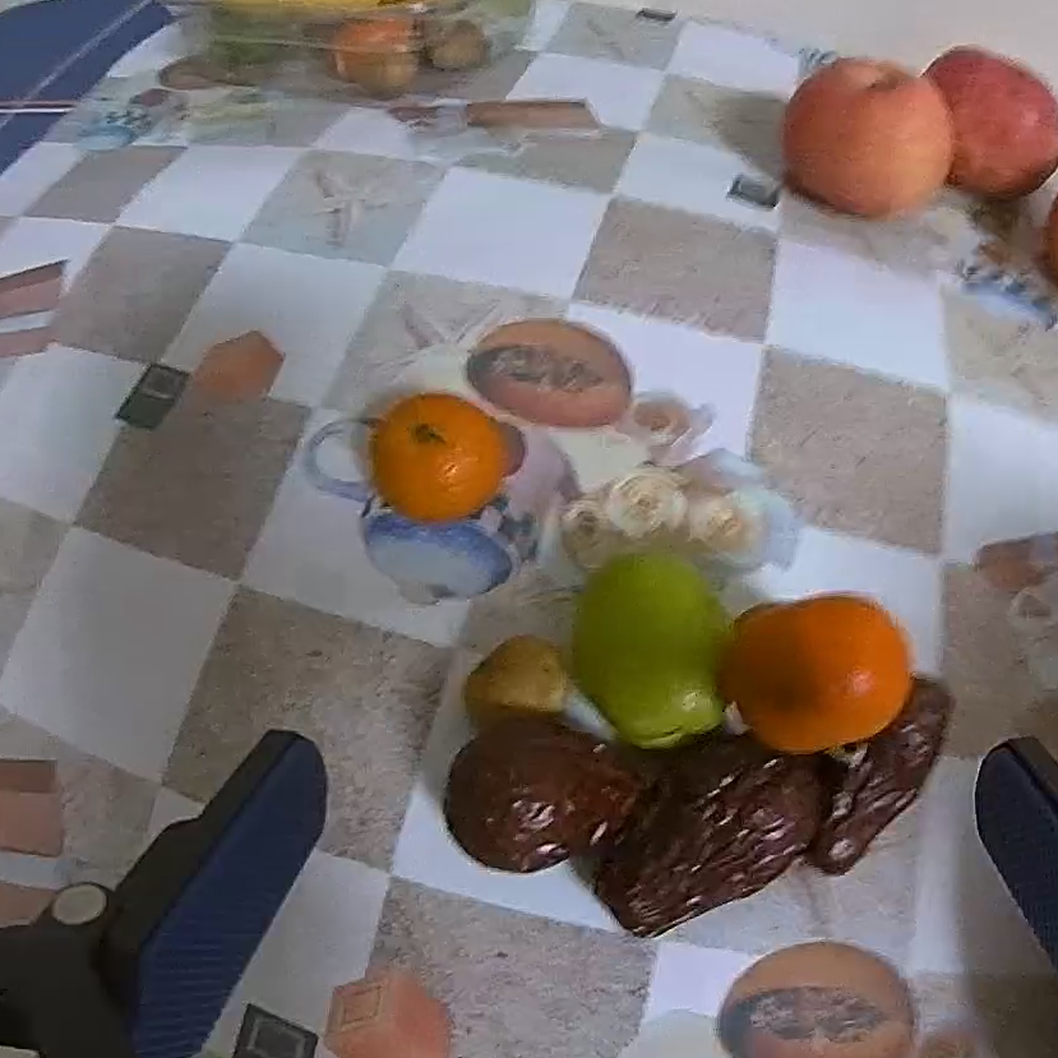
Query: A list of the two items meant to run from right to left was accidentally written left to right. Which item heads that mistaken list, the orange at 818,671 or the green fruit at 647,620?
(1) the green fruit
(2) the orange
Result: (1) the green fruit
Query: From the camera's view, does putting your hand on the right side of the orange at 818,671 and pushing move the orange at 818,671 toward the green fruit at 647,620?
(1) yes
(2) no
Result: (1) yes
